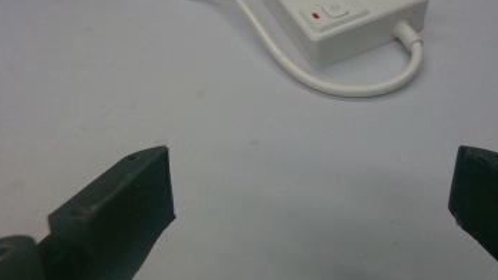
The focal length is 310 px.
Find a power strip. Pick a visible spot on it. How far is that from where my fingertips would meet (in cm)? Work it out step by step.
Where the fingertips would meet: at (305, 156), depth: about 11.2 cm
Power strip: at (339, 7), depth: about 20.0 cm
Forward = object depth - fingertip depth = 20.0 - 11.2 = 8.8 cm
Right of the fingertips: about 2.9 cm
Down from the fingertips: about -9.2 cm
Straight-line distance = sqrt(forward^2 + right^2 + down^2) = sqrt(8.8^2 + 2.9^2 + (-9.2)^2) = 13.1 cm
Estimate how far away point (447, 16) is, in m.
0.223
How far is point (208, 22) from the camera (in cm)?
25.9
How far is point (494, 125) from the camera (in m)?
0.166
